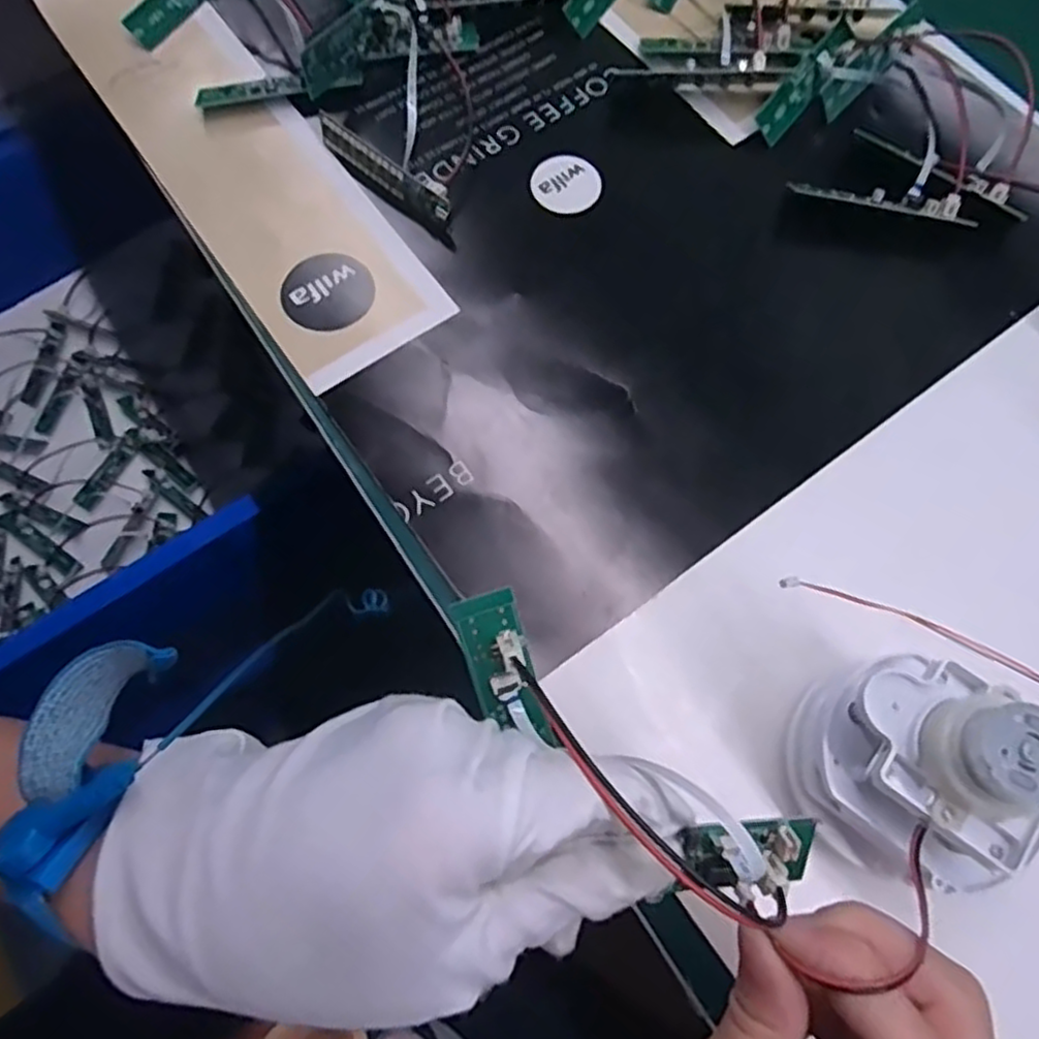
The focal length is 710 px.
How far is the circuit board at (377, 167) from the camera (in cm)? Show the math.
Edges: (320, 124), (450, 218)
True size ≈ 7.7 cm
Size in the image = √((450 - 320)² + (218 - 124)²) = 160 px
Distance from the camera = focal length · true size / size in the image = 710 · 7.7 / 160 = 34.2 cm
